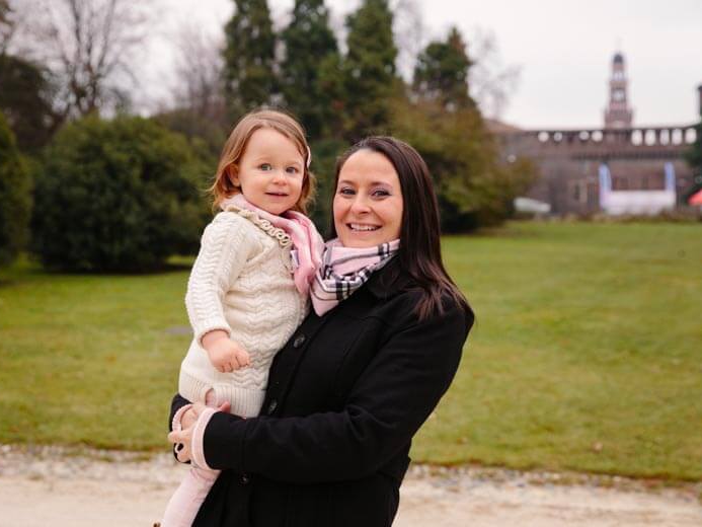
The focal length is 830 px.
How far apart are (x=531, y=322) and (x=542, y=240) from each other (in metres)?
18.2

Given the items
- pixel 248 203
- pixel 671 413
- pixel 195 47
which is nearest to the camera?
pixel 248 203

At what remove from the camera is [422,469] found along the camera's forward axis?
613 cm

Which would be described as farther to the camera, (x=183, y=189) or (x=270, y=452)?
(x=183, y=189)

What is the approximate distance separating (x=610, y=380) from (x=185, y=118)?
23312 mm

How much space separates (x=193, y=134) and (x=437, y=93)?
14.0 metres

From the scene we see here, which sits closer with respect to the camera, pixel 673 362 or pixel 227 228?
pixel 227 228

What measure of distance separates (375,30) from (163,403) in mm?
28505

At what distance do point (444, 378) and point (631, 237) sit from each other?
102ft

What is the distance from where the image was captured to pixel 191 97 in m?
40.4

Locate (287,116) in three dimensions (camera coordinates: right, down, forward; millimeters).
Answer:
(-192, -444, 2502)

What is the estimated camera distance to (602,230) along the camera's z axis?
36.9 metres

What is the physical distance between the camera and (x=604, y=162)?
6447cm

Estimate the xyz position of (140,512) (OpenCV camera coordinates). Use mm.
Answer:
(-1298, 1532, 5129)

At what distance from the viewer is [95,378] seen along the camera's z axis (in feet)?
28.5

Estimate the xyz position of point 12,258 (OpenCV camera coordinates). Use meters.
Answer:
(-6.42, -0.09, 15.84)

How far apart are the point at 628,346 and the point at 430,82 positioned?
3124 cm

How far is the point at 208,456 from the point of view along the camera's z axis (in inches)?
79.0

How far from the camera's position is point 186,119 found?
29.6 meters

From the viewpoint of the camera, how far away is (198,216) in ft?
62.5

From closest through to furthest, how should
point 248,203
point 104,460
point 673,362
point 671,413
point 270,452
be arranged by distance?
point 270,452, point 248,203, point 104,460, point 671,413, point 673,362

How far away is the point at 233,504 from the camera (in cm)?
215

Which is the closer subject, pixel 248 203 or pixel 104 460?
pixel 248 203
